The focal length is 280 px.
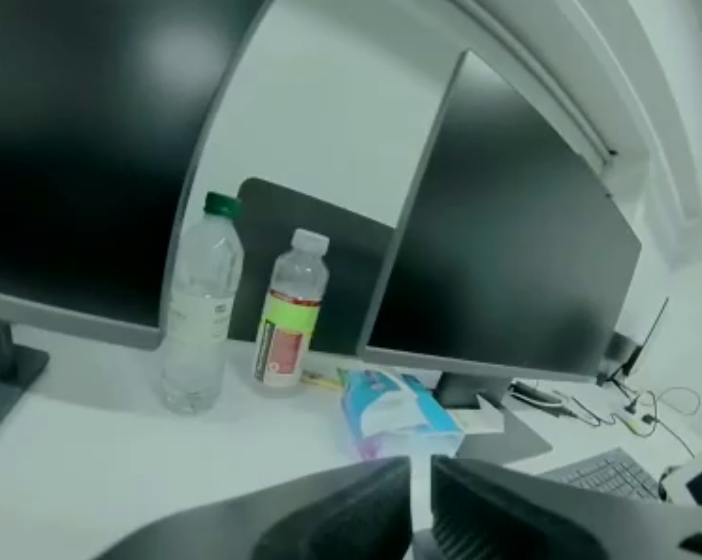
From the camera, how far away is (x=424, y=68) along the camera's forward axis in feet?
2.204

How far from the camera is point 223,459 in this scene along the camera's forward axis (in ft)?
0.741

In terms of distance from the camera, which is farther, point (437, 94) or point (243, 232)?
point (437, 94)

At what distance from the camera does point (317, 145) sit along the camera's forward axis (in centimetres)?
65.6

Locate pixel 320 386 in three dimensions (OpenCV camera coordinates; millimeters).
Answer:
(-47, 151, 394)

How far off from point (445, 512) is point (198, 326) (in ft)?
0.812

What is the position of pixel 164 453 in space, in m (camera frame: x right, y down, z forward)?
(-0.172, 0.144, 0.210)

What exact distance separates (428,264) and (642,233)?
4.585 ft

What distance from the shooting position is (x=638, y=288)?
38.60 inches

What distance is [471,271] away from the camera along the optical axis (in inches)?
10.72

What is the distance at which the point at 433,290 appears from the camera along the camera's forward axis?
263 millimetres

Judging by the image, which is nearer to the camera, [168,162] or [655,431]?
[168,162]

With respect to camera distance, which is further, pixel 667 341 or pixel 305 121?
pixel 667 341

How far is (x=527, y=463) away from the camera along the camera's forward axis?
306mm

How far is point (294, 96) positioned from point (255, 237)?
0.420m

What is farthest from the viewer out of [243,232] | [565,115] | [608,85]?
[565,115]

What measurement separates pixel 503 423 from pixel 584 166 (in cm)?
42.5

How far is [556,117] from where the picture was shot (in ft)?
2.719

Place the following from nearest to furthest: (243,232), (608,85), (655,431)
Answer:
(243,232) → (655,431) → (608,85)

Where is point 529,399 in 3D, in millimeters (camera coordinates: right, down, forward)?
(405, 273, 530)

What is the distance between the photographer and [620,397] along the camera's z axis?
781 mm

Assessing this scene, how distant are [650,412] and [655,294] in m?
0.843

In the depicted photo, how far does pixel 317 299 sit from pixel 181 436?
197mm
